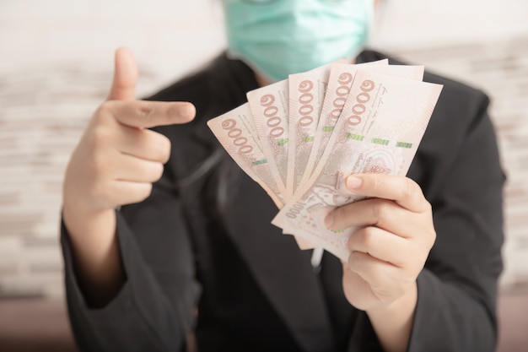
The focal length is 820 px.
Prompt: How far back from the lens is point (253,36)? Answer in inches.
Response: Depth: 34.4 inches.

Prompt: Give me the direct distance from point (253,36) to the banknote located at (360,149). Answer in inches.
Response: About 10.3 inches apart.

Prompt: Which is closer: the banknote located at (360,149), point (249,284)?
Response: Should be the banknote located at (360,149).

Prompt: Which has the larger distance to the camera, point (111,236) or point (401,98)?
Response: It would be point (111,236).

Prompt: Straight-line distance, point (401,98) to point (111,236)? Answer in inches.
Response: 12.7 inches or so.

